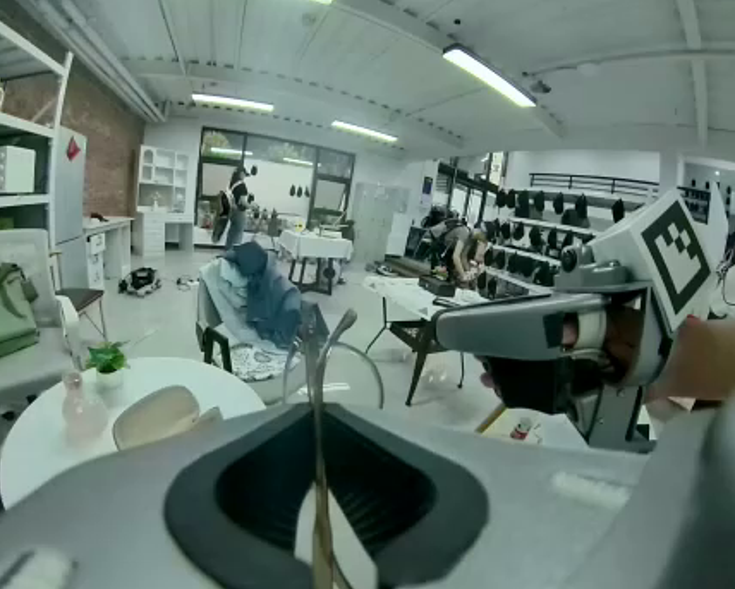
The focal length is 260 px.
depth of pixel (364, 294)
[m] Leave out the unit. 3.50
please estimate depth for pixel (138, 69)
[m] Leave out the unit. 1.77
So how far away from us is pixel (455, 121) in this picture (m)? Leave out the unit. 3.55
